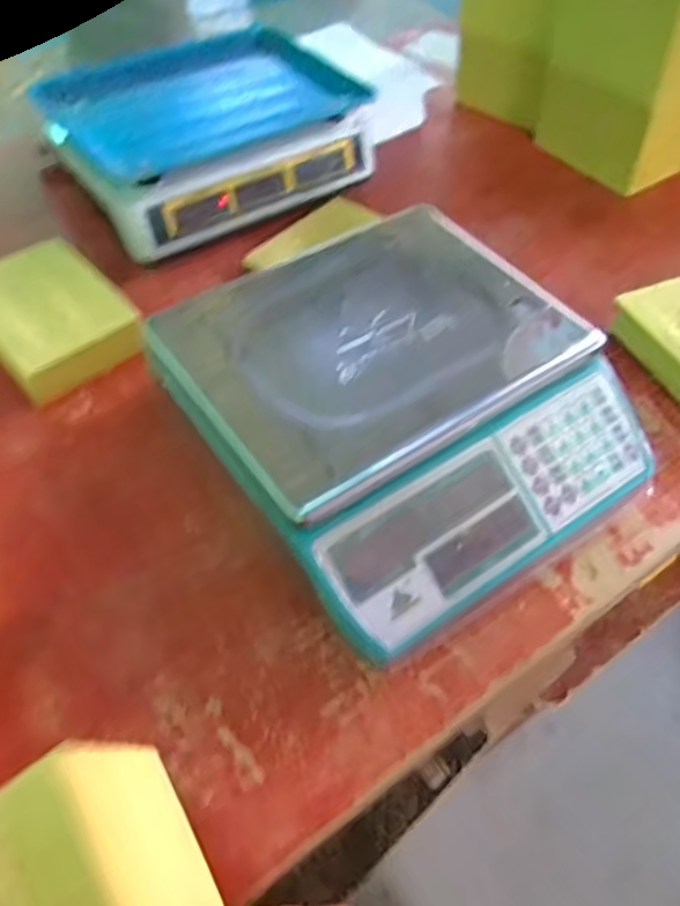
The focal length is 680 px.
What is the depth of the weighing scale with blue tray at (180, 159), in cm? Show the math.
Endpoints: (82, 185), (357, 78)
Physical size ≈ 34.4 cm
Apparent size = √((357 − 82)² + (185 − 78)²) = 295 px
Depth = focal length × physical size / apparent size = 680 × 34.4 / 295 = 79.3 cm
